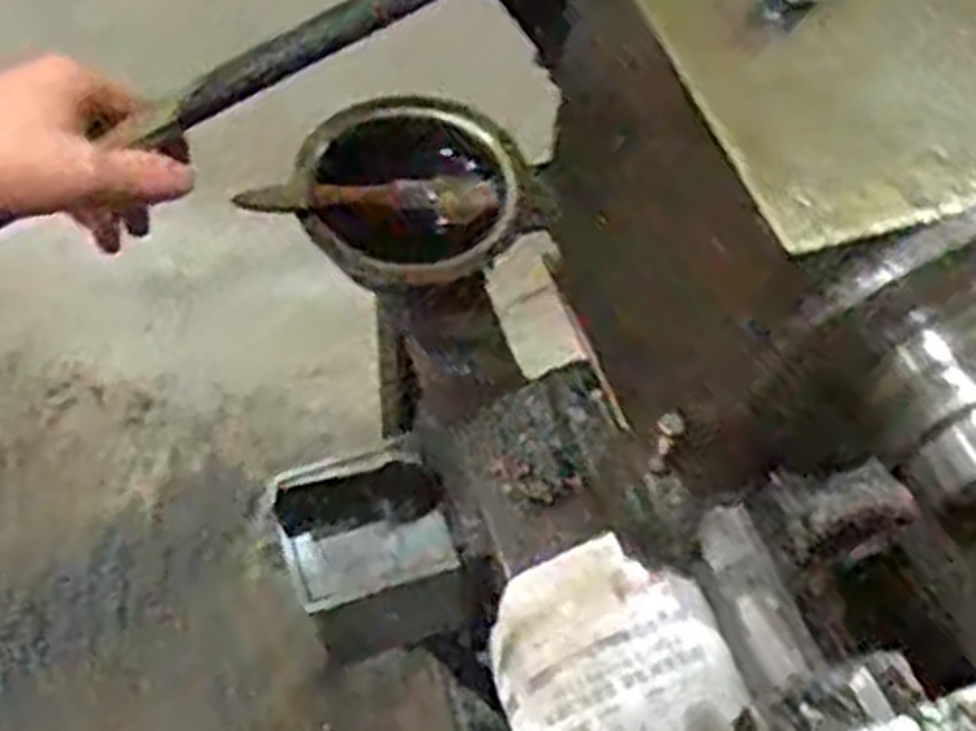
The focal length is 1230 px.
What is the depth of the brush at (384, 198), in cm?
71.9
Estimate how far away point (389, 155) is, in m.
0.695
